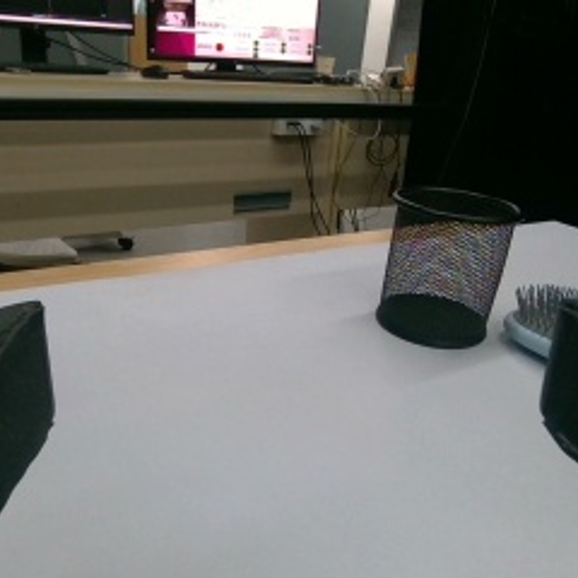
Looking at the cup at (x=453, y=232), how wide is it?
Options: 12 centimetres | 8 centimetres | 5 centimetres | 3 centimetres
-> 8 centimetres
Estimate depth: the brush at (x=531, y=321).
Options: 27 centimetres | 39 centimetres | 84 centimetres | 57 centimetres
-> 39 centimetres
What's the distance between the cup at (x=453, y=232) and the brush at (x=531, y=321)?
Options: 5 centimetres | 3 centimetres | 23 centimetres | 11 centimetres
-> 11 centimetres
Find the distance between the cup at (x=453, y=232) and the camera.
Options: 62 centimetres | 34 centimetres
-> 34 centimetres
